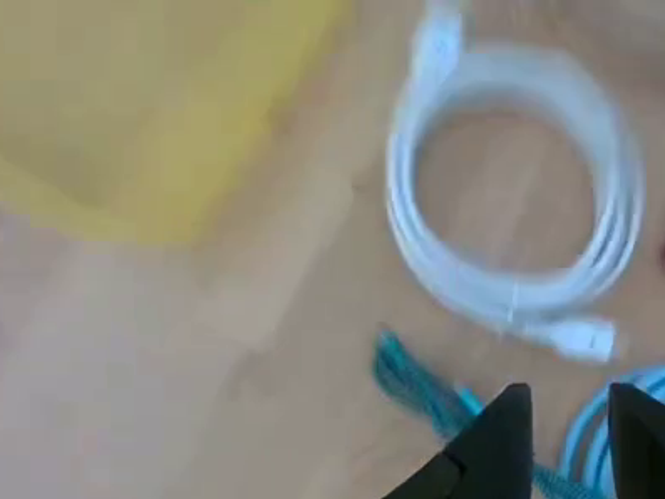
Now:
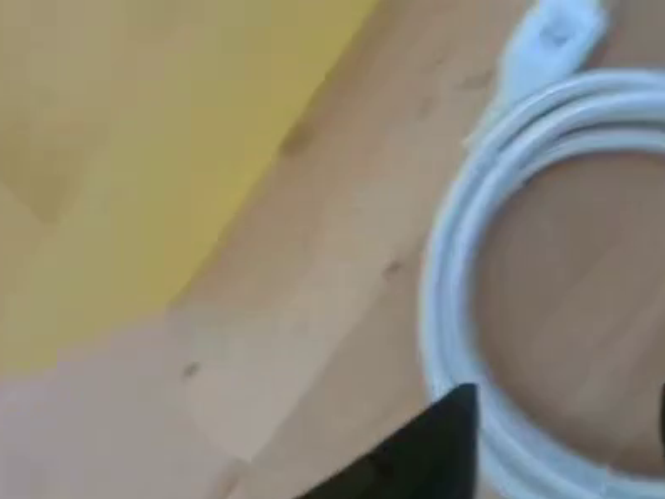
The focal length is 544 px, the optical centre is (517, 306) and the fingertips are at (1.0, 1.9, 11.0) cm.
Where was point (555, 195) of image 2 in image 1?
[451, 133]
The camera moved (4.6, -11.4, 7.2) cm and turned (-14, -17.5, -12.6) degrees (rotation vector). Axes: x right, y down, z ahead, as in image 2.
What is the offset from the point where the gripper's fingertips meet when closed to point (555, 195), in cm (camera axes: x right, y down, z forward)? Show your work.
Same point in image 1: (451, 133)
Lens distortion: small
Corrected for the turn = (451, 133) rotated by (14, 17.5, 12.6) degrees = (682, -28)
Shift in y = -28 - 195 = -223 px
Pixels from centre = -28 - 306 = -334 px
Depth = (focal length × move down - pixels from centre × move ahead) / shift = (544 × (-11.4) - (-334) × 7.2) / (-223) = (-6201.6 - (-2404.8)) / (-223) = -3796.8 / (-223) = 17.0 cm
Right of the camera = (x - centre x) × depth / focal length = (555 - 517) × 17.0 / 544 = 1.2 cm
Down from the camera = (y - centre y) × depth / focal length = (195 - 306) × 17.0 / 544 = -3.5 cm
From the fingertips = (right, down, depth) - fingertips = (1.2, -3.5, 17.0) - (1.0, 1.9, 11.0) = (0.2, -5.4, 6.0) cm
If I closed now, would that point be between the fingertips? no
